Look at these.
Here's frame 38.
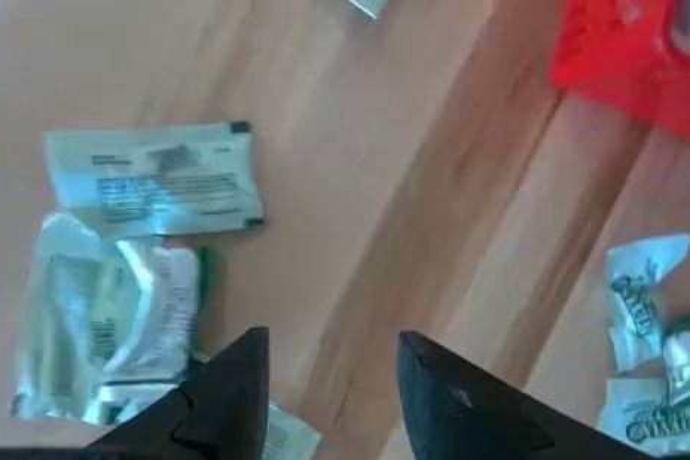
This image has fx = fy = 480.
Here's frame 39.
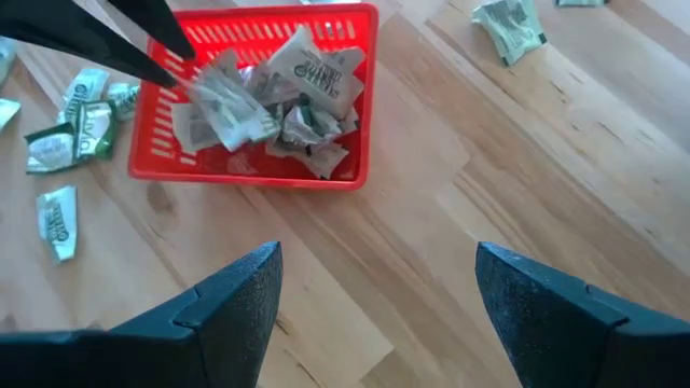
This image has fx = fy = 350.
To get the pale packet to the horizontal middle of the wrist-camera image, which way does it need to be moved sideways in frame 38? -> left
